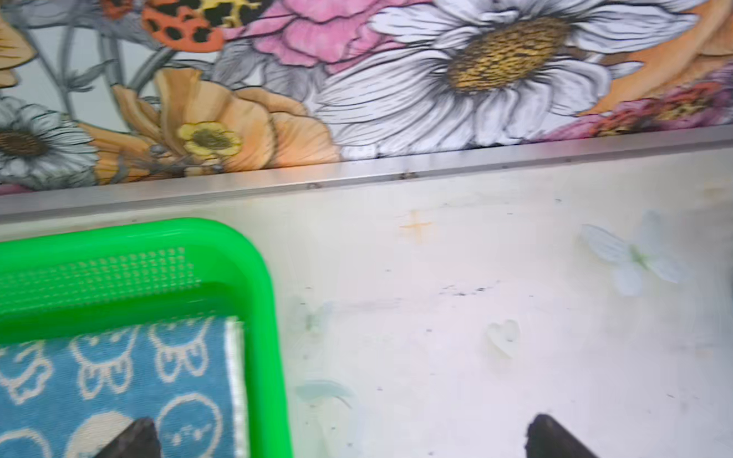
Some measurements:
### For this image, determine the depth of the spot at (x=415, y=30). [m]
0.298 m

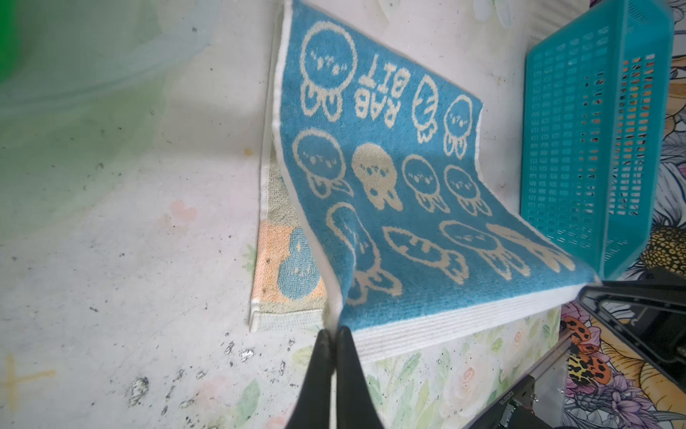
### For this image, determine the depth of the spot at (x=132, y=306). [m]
0.156 m

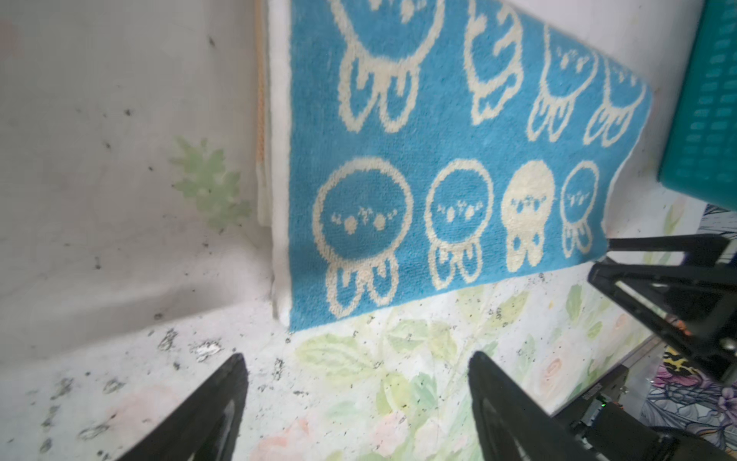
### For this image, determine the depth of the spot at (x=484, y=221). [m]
0.147 m

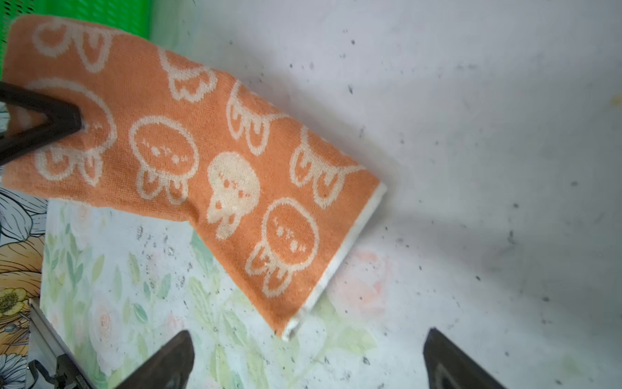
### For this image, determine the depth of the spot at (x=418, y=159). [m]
0.143 m

